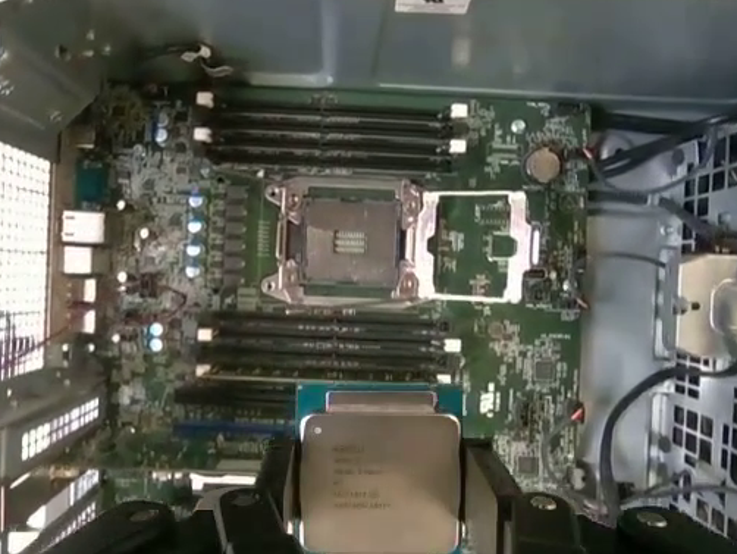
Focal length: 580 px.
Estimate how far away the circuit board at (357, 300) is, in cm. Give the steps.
Real size ≈ 28.6 cm
Edge pixels: (103, 297), (584, 304)
Apparent size = √((584 − 103)² + (304 − 297)²) = 481 px
Distance from the camera = focal length × real size / apparent size = 580 × 28.6 / 481 = 34.5 cm
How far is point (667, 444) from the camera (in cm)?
36.6
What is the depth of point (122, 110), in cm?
34.9
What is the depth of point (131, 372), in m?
0.35
